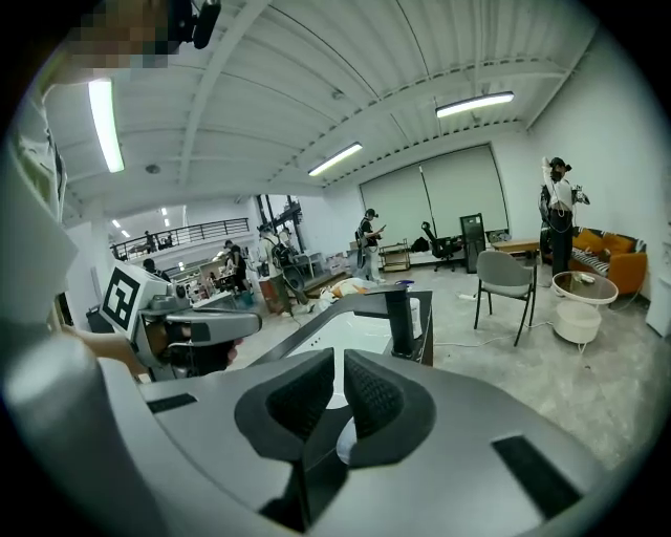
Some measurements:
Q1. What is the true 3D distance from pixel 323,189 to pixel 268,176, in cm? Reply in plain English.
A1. About 201 centimetres, straight-line.

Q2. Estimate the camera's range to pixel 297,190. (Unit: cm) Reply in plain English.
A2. It's about 395 centimetres away.

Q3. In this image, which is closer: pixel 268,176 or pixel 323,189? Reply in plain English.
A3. It's pixel 268,176.

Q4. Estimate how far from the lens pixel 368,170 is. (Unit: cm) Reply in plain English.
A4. It's 390 centimetres away.

